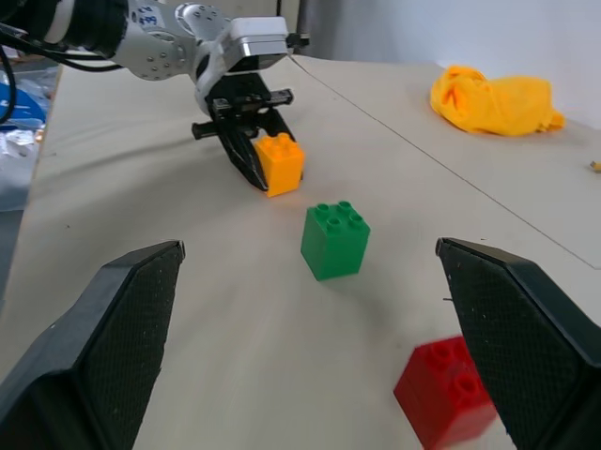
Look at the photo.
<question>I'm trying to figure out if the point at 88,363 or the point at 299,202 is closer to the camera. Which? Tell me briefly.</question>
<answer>The point at 88,363, I think.</answer>
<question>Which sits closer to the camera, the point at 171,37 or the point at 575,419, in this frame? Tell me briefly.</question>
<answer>Pretty sure it's the point at 575,419.</answer>
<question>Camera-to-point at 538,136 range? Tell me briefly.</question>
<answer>Around 549 millimetres.</answer>
